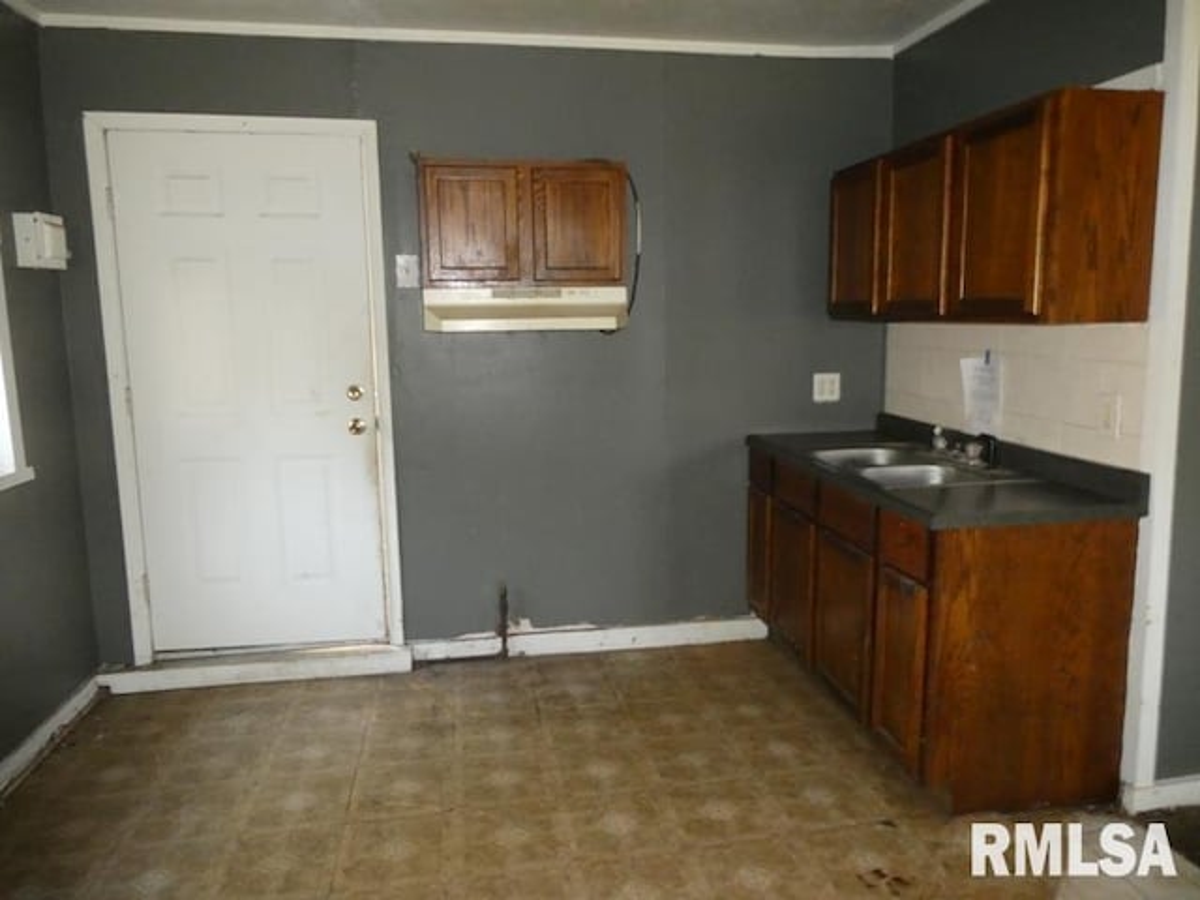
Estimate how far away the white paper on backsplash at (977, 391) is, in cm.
307.0
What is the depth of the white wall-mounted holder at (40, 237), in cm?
296.1
